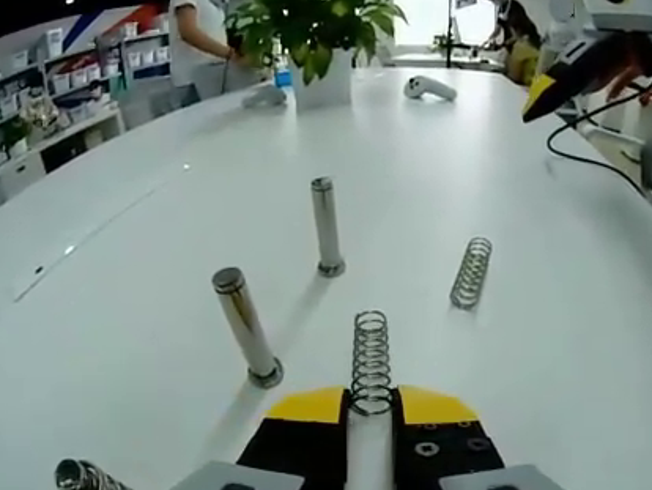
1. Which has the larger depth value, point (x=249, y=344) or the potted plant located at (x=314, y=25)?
The potted plant located at (x=314, y=25)
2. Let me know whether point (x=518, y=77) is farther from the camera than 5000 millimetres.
No
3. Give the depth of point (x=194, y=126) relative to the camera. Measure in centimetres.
71.6 centimetres
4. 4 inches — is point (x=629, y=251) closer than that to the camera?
No
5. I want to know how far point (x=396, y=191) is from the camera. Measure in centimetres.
29.0 centimetres
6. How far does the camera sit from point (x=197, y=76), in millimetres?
1226 millimetres
